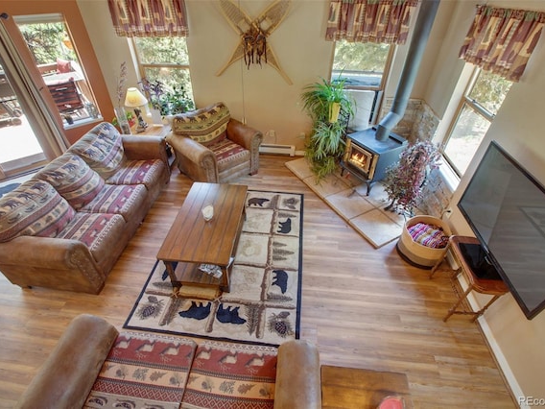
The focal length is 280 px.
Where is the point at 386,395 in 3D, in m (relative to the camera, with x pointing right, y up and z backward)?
(0.56, -0.94, -1.35)

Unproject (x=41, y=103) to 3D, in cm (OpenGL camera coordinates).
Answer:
(-312, 137, -374)

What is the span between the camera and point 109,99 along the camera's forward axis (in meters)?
4.25

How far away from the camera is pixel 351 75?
3.80 m

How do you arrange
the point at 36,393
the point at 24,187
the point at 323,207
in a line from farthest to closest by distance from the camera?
the point at 323,207 → the point at 24,187 → the point at 36,393

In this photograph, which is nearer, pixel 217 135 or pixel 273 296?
pixel 273 296

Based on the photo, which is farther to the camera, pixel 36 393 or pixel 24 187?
pixel 24 187

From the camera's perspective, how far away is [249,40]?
3.54 meters

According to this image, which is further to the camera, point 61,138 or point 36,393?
point 61,138

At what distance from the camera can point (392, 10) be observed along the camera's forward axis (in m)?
3.04

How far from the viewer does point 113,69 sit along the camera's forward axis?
3.99m

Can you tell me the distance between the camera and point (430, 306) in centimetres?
247

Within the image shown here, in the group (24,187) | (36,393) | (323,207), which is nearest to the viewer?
(36,393)

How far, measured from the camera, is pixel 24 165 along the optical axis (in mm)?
4068

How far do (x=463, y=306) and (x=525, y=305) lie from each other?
859 millimetres

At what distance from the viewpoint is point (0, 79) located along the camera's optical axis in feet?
11.6

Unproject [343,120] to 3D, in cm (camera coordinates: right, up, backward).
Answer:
(97, 114, -375)

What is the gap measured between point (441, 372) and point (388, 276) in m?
0.87

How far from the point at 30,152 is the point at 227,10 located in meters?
3.57

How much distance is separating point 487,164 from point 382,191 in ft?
5.11

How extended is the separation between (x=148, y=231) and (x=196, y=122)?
1.56 m

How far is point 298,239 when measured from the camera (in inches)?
121

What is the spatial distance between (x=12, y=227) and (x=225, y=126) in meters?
2.63
